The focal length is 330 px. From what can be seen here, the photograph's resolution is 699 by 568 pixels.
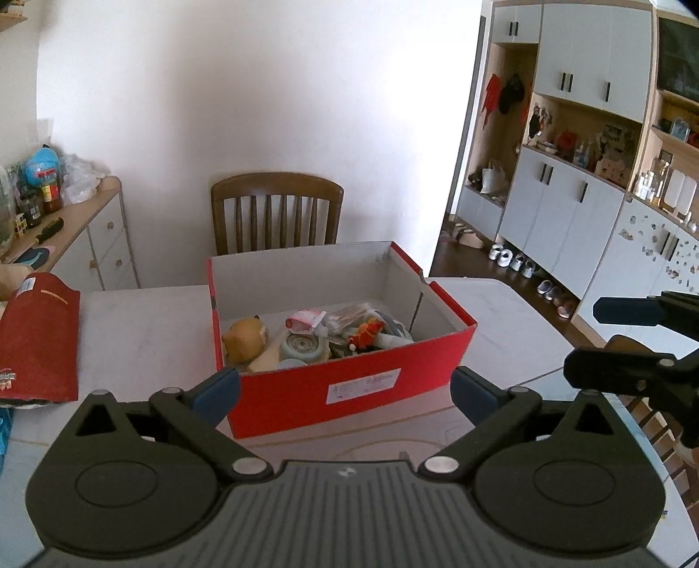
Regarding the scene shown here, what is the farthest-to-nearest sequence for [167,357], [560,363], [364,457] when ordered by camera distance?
[560,363], [167,357], [364,457]

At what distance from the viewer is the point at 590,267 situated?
5.543ft

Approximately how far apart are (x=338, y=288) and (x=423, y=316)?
5.64 inches

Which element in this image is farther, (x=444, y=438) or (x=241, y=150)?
(x=241, y=150)

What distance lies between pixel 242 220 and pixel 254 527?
3.798ft

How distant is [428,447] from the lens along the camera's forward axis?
1.077ft

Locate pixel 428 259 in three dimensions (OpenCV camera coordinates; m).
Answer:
(0.384, -0.145, 1.478)

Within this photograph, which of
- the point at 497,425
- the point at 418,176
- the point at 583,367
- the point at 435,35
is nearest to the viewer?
the point at 497,425

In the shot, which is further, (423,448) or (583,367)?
(423,448)

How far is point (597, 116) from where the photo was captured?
5.260 ft

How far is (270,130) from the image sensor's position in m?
0.97

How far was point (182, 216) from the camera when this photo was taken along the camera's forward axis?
103.6 centimetres

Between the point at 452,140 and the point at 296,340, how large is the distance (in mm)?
1125

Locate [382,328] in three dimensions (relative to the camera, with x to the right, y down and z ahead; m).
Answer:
(0.045, 0.047, 0.400)

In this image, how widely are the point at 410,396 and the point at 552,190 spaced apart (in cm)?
224.0

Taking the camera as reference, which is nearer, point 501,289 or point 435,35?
point 501,289

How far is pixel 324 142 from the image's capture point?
3.426ft

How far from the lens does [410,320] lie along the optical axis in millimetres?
475

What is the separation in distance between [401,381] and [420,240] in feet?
3.72

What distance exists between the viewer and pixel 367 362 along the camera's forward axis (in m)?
0.30

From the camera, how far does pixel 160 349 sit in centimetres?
39.5

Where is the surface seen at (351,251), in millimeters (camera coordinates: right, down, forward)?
(9, -57, 480)

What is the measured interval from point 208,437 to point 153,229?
118.7cm
